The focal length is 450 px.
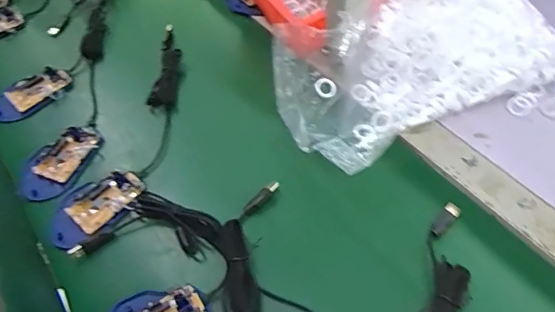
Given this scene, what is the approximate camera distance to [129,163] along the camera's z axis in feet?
1.782

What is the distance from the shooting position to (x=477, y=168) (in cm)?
50.4

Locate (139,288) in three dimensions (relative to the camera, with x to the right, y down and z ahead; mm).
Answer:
(-137, 131, 443)

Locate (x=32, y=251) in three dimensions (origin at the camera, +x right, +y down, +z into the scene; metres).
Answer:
(-0.267, 0.104, 0.488)

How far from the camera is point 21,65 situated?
0.653 metres

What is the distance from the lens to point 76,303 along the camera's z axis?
0.438 meters

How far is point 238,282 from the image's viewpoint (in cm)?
43.0

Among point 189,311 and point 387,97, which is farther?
point 387,97

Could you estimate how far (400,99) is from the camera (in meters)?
0.546

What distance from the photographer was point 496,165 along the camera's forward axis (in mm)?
510

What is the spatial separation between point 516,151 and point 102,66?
563mm

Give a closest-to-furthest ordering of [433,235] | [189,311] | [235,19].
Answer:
[189,311], [433,235], [235,19]

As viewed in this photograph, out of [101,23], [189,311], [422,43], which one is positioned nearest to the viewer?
[189,311]

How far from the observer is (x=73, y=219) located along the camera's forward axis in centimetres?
49.0

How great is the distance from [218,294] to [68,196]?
0.220m

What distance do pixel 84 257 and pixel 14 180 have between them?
16.3cm

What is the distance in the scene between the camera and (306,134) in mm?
524

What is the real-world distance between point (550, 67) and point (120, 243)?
0.539 m

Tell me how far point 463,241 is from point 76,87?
0.535m

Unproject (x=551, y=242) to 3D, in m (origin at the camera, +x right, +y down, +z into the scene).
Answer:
(0.272, 0.086, 0.444)

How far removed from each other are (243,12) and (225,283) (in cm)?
45.3

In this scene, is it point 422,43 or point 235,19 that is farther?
point 235,19

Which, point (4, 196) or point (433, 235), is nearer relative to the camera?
point (433, 235)
